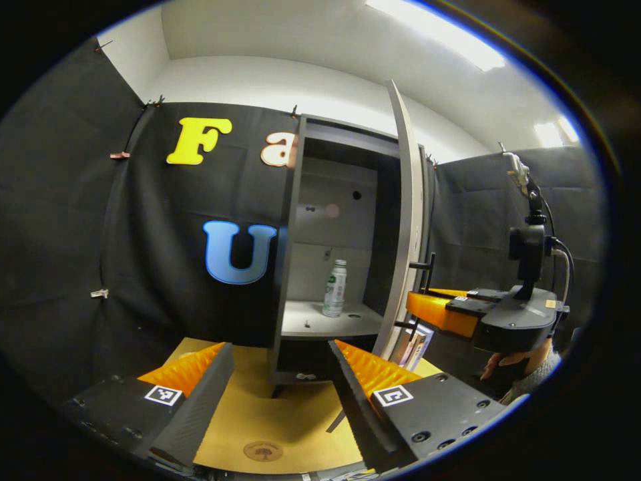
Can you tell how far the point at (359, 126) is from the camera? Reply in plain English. Relative to the camera, the point at (359, 126) sits at a depth of 53.5cm.
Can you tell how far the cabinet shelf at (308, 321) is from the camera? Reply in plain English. Relative to the camera, the cabinet shelf at (308, 321) sits at a depth of 58.1cm.
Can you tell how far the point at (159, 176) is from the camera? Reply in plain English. Relative to the camera, the point at (159, 176) sits at a depth of 73.0cm.
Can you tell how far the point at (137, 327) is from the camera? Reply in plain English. Relative to the camera, the point at (137, 327) sits at a depth of 67.7cm.
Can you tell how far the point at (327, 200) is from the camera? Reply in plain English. Relative to the camera, the point at (327, 200) sits at a depth of 80.9cm.
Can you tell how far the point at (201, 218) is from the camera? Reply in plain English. Relative to the camera, the point at (201, 218) sits at a depth of 82.0cm.
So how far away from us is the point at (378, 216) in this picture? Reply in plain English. The point at (378, 216) lies at roughly 83.4cm from the camera.
